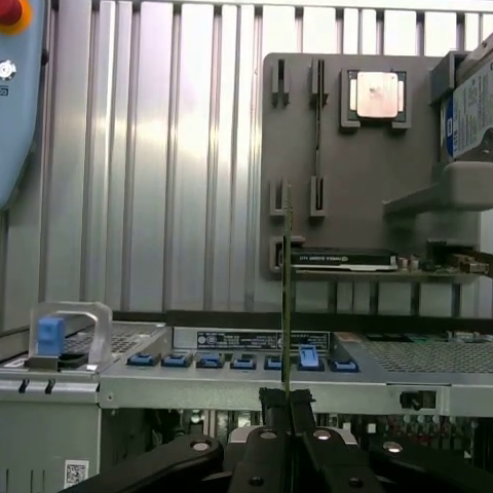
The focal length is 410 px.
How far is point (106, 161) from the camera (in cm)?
38.7
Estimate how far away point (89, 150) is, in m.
0.39
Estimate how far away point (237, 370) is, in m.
0.23
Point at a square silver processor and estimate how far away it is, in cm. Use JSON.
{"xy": [377, 87], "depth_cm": 37.1}
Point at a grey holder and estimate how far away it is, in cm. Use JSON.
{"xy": [99, 312], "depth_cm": 25.2}
